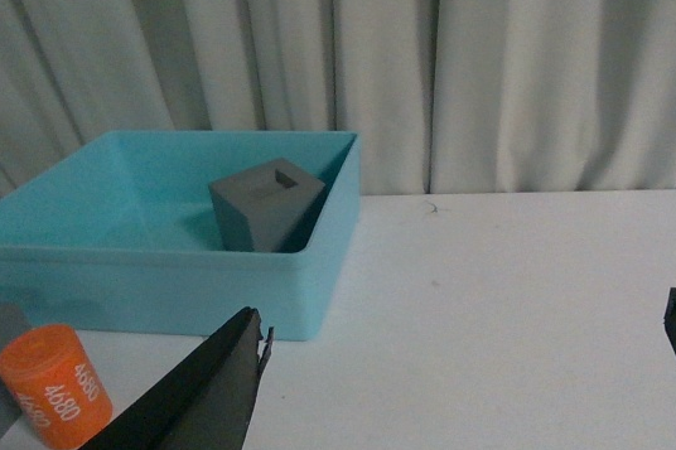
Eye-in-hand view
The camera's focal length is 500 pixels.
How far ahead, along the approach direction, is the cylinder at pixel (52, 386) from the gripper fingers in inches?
5.8 inches
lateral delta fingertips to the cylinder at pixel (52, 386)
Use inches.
9.5 inches to the left
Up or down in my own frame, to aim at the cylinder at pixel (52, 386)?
down
